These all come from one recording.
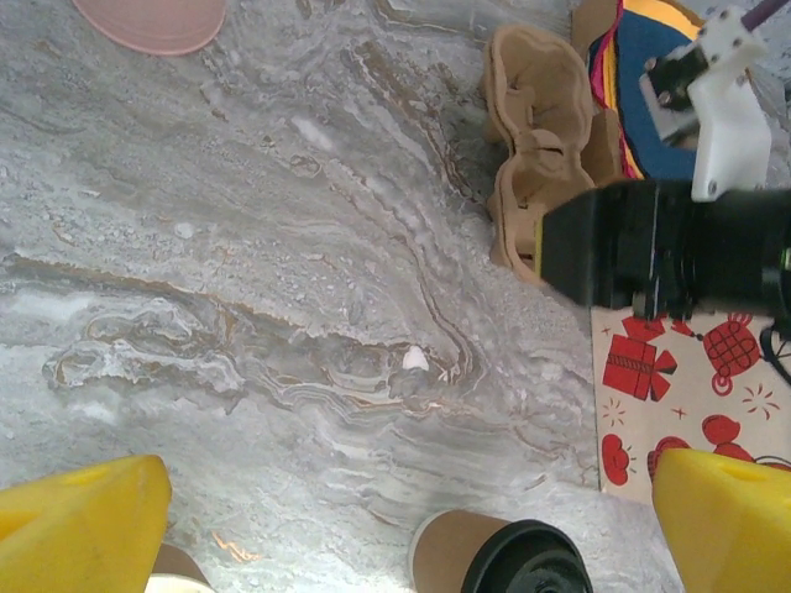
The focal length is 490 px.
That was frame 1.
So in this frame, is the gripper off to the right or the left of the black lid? left
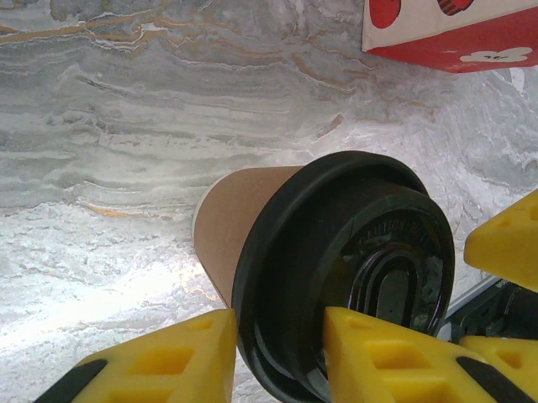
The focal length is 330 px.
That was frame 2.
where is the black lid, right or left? right
